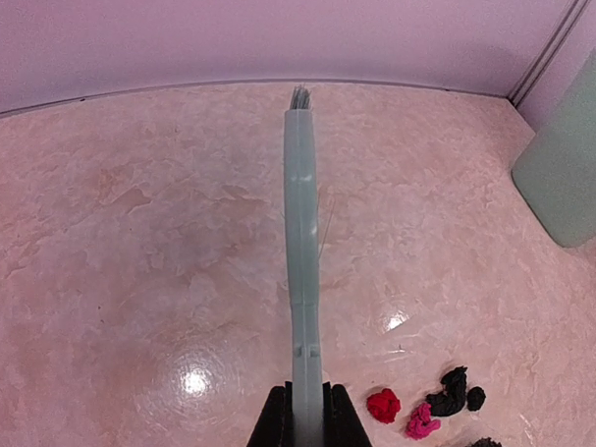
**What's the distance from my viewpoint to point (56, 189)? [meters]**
About 0.322 m.

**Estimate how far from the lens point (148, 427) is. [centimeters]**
About 22.5 cm.

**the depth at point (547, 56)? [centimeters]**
About 59.0 cm.

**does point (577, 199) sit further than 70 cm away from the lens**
No.

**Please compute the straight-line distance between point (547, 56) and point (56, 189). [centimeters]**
About 95.1 cm.

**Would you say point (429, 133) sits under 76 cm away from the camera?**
Yes.

